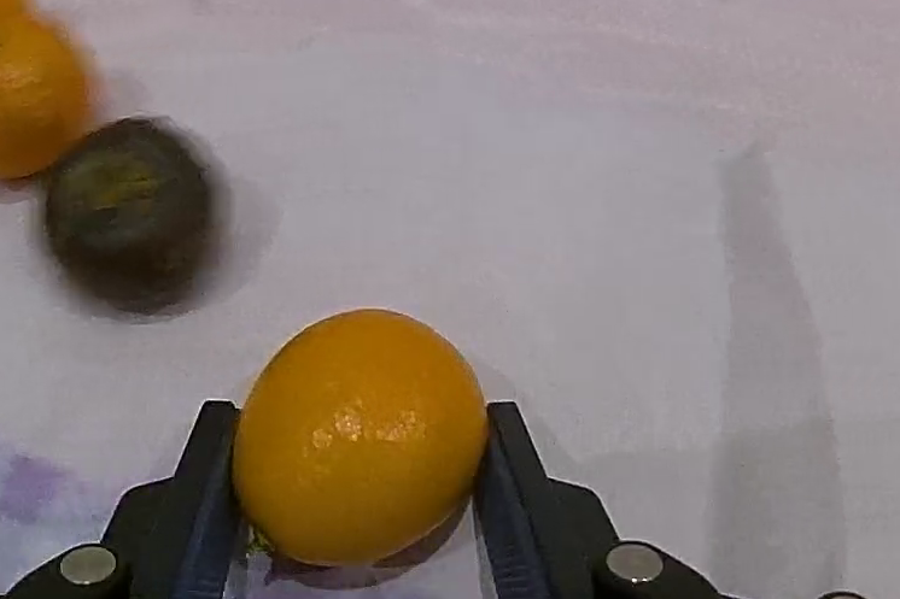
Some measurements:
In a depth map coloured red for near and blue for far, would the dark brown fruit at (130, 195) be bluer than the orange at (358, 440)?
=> yes
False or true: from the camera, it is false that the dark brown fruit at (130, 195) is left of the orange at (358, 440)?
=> false
